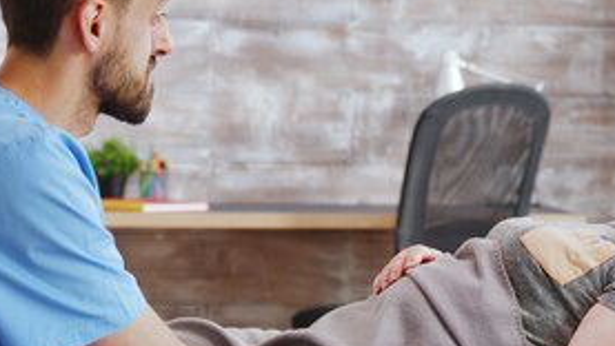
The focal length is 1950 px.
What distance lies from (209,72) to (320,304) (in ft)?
2.23

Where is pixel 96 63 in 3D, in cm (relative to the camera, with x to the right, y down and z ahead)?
(-21, -11, 192)

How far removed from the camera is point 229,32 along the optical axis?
203 inches

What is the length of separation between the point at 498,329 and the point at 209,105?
9.26ft

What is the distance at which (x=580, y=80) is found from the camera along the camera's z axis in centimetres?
518

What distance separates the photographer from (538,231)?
2493mm

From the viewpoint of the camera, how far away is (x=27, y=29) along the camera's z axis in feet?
6.27

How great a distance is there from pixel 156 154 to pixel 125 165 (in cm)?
24

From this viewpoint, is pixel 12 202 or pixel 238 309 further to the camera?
pixel 238 309

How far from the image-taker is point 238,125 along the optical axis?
5.16 m

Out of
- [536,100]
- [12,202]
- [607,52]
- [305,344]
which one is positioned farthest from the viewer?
[607,52]

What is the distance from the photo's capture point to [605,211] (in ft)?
17.1

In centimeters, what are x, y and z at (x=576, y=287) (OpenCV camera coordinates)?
(34, 14, 242)

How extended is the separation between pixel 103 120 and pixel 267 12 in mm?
517

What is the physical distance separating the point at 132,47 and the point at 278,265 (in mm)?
3273

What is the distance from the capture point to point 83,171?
6.00ft

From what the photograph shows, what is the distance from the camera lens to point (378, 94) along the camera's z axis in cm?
516

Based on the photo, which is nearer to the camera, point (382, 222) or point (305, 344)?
point (305, 344)

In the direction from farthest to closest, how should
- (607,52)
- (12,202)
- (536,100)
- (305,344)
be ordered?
(607,52) > (536,100) > (305,344) > (12,202)

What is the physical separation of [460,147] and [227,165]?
39.6 inches

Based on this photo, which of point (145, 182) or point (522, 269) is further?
point (145, 182)

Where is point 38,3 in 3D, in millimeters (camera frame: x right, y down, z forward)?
(-260, -165, 1903)

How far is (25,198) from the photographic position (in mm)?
1761
